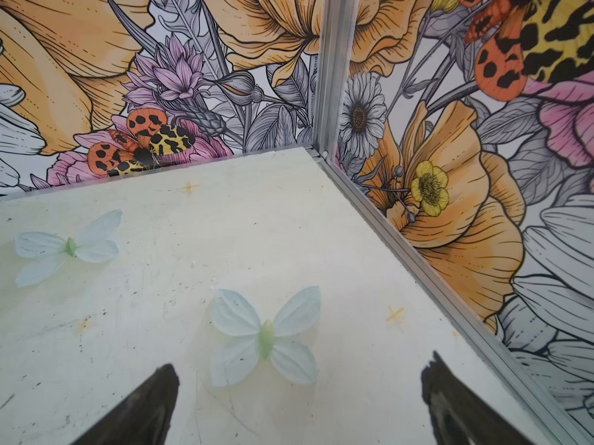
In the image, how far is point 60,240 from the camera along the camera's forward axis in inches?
11.19

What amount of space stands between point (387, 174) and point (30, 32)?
1.483 ft

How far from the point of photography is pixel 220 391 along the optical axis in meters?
0.186

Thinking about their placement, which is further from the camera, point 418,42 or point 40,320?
point 418,42

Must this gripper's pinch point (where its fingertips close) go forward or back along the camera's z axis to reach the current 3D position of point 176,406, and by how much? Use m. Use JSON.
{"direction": "forward", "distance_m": 0.086}

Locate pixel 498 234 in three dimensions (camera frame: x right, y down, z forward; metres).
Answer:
(0.205, 0.012, 0.249)

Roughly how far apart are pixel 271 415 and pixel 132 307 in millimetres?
157

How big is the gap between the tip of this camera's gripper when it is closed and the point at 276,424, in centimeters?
11.6

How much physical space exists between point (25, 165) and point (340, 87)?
1.545 ft

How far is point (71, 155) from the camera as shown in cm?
36.4

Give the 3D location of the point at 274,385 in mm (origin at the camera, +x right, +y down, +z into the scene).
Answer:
(-17, 120, 190)

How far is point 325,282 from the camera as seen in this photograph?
0.258m

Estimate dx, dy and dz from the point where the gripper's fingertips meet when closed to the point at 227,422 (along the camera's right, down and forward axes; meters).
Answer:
(-0.050, 0.080, 0.080)

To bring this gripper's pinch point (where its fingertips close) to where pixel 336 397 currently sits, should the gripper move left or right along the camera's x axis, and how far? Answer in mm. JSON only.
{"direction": "right", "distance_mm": 30}

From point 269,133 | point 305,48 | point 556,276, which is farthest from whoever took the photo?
point 269,133

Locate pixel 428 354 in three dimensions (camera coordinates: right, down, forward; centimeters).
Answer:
(11.5, 10.8, 21.0)

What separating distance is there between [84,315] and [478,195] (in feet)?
1.306

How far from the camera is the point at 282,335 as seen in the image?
0.714ft

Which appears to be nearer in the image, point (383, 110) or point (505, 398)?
point (505, 398)

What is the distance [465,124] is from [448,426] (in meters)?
0.268

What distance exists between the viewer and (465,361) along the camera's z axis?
0.207 m

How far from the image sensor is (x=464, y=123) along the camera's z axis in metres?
0.257

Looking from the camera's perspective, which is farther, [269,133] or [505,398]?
[269,133]

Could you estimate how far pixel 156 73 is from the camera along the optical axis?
0.346 metres

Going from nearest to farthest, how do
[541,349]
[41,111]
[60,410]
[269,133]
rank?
[60,410] → [541,349] → [41,111] → [269,133]

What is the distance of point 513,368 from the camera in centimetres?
24.9

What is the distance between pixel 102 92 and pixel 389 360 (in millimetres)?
445
